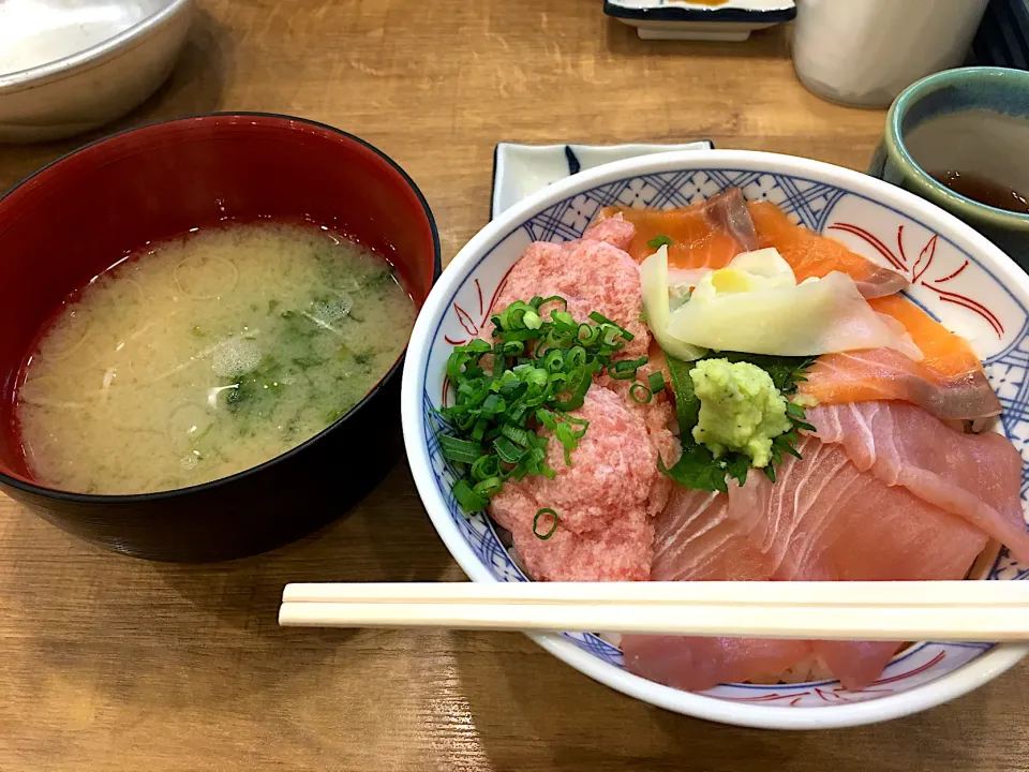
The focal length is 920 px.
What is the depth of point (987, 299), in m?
0.218
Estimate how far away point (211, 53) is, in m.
0.388
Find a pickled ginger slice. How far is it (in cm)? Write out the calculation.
Location: (790, 321)
Edge pixels: (670, 318), (901, 327)
Apparent size = √((901 - 670)² + (327 - 318)²) = 231 px
Actual size ≈ 5.4 cm
Depth = focal length × actual size / apparent size = 920 × 5.4 / 231 = 21.5 cm
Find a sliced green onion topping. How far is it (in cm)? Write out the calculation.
Location: (524, 394)
Edge pixels: (453, 492), (591, 314)
Apparent size = √((591 - 453)² + (492 - 314)²) = 225 px
Actual size ≈ 5.1 cm
Depth = focal length × actual size / apparent size = 920 × 5.1 / 225 = 20.9 cm
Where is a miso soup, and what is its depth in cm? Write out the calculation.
Location: (209, 358)
Edge pixels: (23, 432), (396, 281)
Apparent size = √((396 - 23)² + (432 - 281)²) = 402 px
Actual size ≈ 11.1 cm
Depth = focal length × actual size / apparent size = 920 × 11.1 / 402 = 25.4 cm
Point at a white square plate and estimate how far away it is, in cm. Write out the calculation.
Location: (556, 165)
Edge pixels: (494, 178), (709, 142)
Apparent size = √((709 - 494)² + (178 - 142)²) = 218 px
Actual size ≈ 7.2 cm
Depth = focal length × actual size / apparent size = 920 × 7.2 / 218 = 30.4 cm
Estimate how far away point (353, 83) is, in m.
0.372
